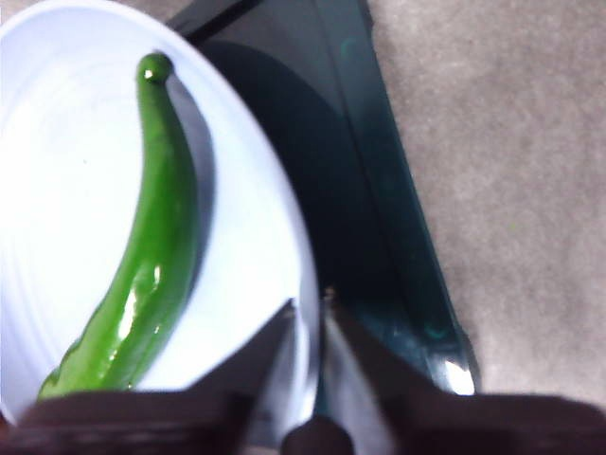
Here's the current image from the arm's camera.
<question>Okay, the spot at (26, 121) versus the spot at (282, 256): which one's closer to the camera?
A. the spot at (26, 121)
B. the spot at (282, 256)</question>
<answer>B</answer>
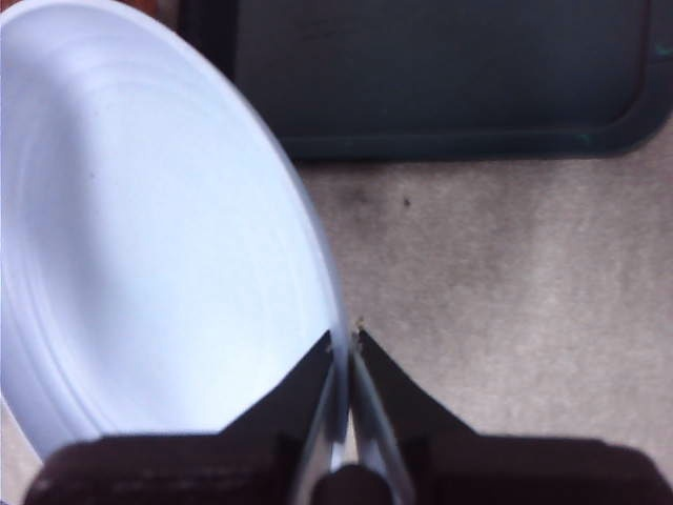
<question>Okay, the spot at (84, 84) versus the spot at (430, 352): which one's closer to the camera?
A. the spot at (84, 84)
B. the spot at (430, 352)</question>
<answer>A</answer>
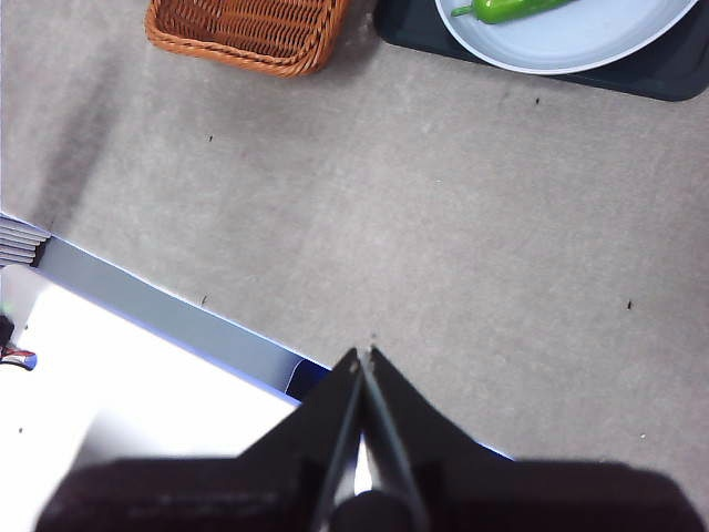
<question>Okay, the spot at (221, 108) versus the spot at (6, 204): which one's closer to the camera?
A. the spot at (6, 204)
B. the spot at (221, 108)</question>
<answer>B</answer>
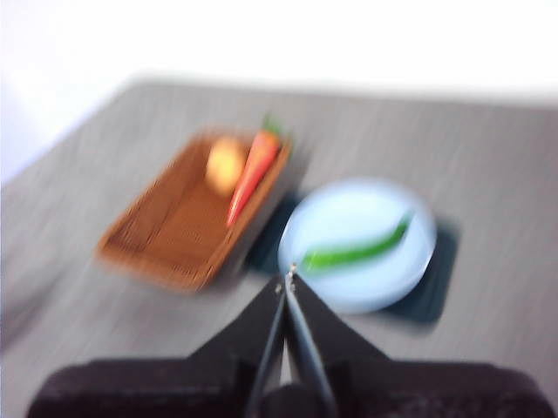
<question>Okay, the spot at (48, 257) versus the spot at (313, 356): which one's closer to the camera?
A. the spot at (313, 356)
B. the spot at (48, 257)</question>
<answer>A</answer>
